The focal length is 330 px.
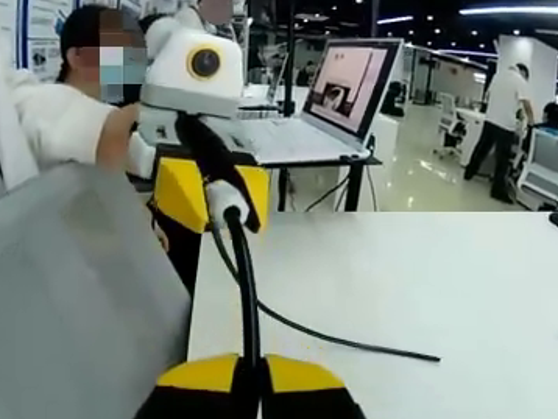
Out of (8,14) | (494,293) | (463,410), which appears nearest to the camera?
(463,410)

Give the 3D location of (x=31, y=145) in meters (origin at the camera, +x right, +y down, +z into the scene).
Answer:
(-0.235, -0.062, 0.244)

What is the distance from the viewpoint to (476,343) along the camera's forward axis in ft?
1.23

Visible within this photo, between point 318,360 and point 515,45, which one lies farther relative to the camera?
point 515,45

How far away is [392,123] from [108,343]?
2044mm

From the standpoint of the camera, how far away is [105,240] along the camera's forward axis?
31.4cm

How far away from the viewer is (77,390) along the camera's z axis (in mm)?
206

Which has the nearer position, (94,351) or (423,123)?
(94,351)

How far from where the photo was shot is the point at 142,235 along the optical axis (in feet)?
1.26

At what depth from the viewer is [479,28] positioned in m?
4.38

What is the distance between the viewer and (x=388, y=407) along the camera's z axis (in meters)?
0.30

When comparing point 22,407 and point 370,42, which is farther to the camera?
point 370,42

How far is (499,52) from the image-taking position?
4383 mm

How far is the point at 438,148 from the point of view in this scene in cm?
421.6

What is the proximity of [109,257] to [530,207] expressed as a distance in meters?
3.44

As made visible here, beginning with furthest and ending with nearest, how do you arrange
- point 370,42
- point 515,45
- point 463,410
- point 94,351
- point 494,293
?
point 515,45, point 370,42, point 494,293, point 463,410, point 94,351

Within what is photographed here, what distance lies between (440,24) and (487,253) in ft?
18.50

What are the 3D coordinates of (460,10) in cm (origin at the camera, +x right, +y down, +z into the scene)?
(299.3, -319.2, 396.9)

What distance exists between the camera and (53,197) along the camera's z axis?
253mm

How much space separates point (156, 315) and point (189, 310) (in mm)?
77

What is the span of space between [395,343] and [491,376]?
5.86 inches

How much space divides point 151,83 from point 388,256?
0.50 m

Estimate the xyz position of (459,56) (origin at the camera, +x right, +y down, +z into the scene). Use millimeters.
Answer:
(3252, -2698, 4747)
